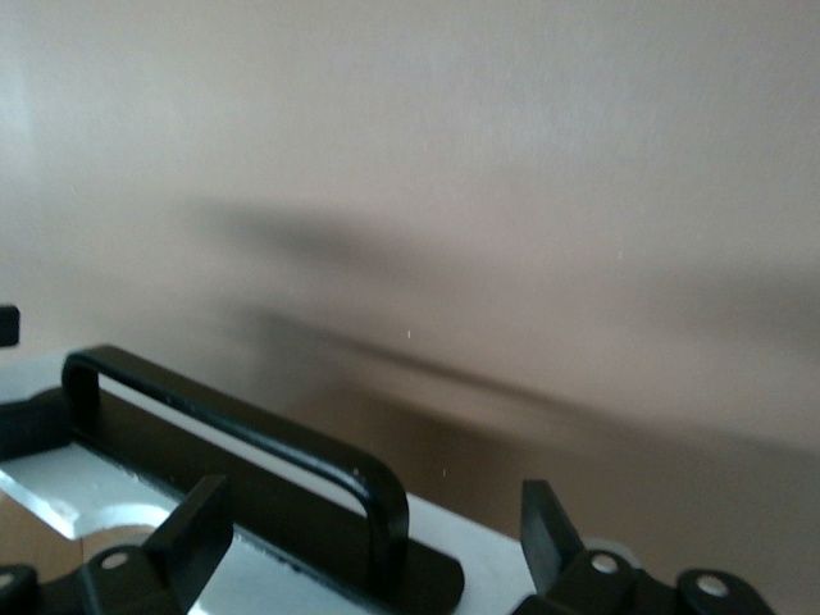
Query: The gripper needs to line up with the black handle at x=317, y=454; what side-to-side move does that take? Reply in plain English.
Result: In the left-right direction, the black handle at x=317, y=454 is displaced from the claw by 2.0 centimeters left.
